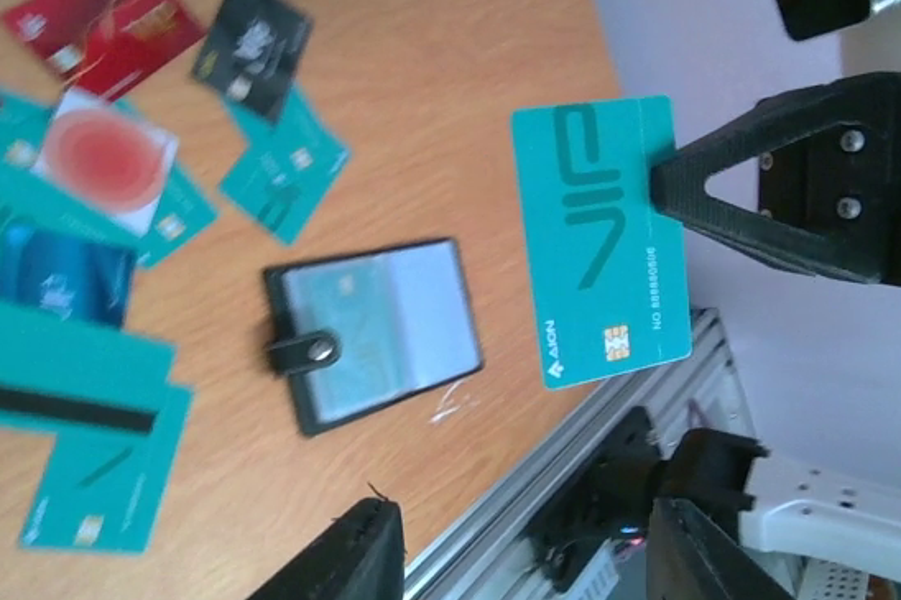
Which direction should the teal VIP card located at (609, 263) be pushed, away from the camera or toward the camera, so it ends up the same distance from the lens as the blue card located at (63, 275)?
A. toward the camera
B. away from the camera
B
A list sorted from nearest to farthest from the camera puts the blue card located at (63, 275) before the teal VIP card located at (609, 263). Is that order correct or wrong?
A. wrong
B. correct
A
